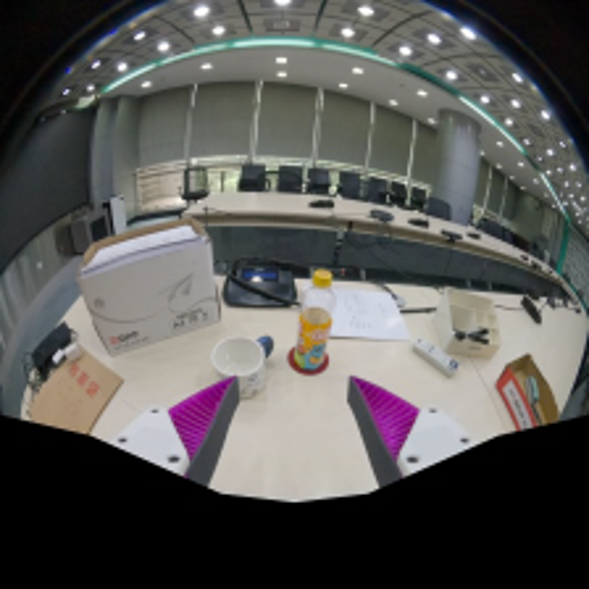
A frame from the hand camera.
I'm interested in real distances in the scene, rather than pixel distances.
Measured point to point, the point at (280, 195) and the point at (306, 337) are 2.1m apart.
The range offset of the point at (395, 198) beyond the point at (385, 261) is 3.2m.
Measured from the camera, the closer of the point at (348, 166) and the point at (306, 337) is the point at (306, 337).
